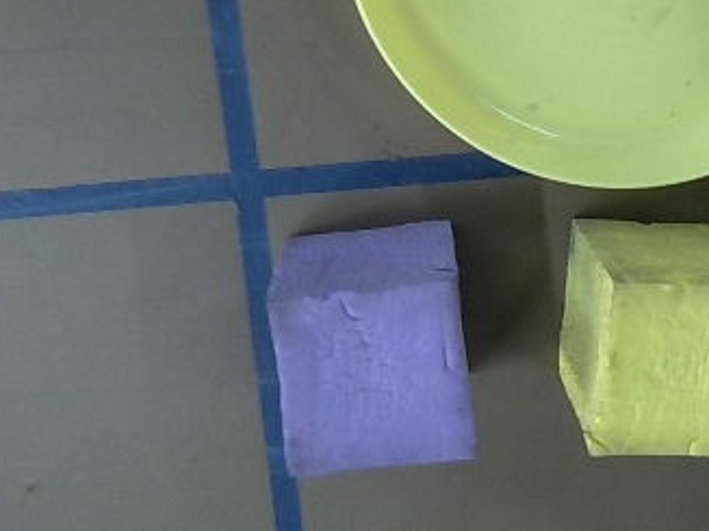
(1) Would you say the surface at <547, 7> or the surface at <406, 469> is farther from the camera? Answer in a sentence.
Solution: Of the surface at <547, 7> and the surface at <406, 469>, the camera is farther from the surface at <406, 469>.
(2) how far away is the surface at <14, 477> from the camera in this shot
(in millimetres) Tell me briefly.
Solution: The surface at <14, 477> sits 389 mm from the camera.
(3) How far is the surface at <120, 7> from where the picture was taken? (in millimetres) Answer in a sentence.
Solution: Along the camera's viewing axis, the surface at <120, 7> is 326 mm out.
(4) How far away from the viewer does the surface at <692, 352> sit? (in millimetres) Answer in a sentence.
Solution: The surface at <692, 352> appears at a camera distance of 295 mm.
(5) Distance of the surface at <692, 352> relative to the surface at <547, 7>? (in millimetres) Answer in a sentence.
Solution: The 3D distance between the surface at <547, 7> and the surface at <692, 352> comes to 117 mm.
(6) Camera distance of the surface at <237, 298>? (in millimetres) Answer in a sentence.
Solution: Seen from the camera, the surface at <237, 298> lies at a depth of 360 mm.
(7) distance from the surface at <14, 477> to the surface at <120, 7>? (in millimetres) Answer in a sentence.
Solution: distance from the surface at <14, 477> to the surface at <120, 7> is roughly 179 mm
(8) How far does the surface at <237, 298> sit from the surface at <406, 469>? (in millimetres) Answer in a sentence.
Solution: Between the surface at <406, 469> and the surface at <237, 298>, the distance is 91 mm.
